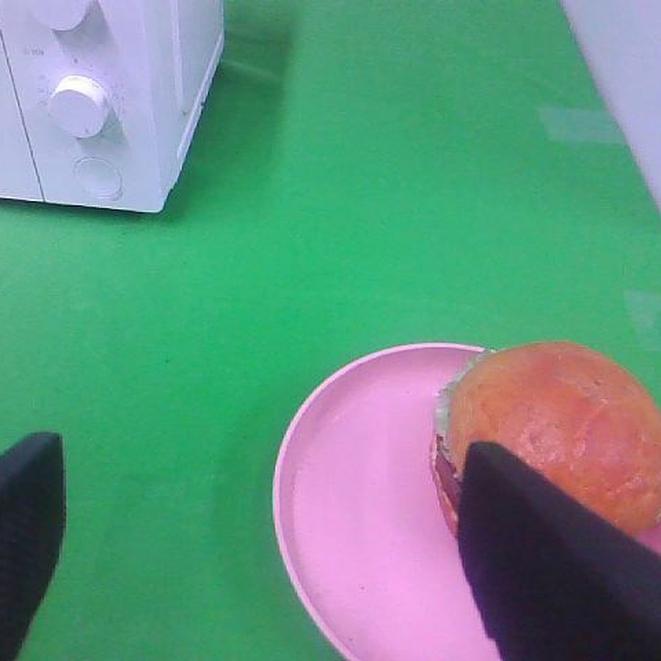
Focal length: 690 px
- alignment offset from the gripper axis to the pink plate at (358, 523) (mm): right 52, down 170
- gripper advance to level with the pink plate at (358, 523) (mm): 202
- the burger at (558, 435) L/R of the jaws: right
